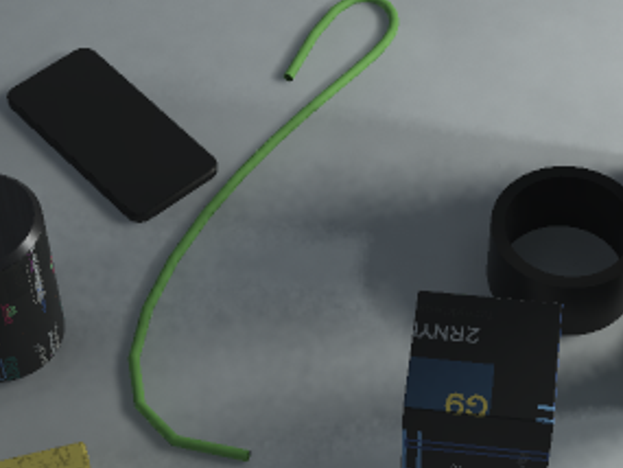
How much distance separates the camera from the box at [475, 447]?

Maybe 0.95 m.

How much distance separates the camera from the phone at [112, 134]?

Maybe 1.28 m.

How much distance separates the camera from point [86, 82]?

Maybe 1.31 m.

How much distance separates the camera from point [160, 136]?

Maybe 1.28 m.

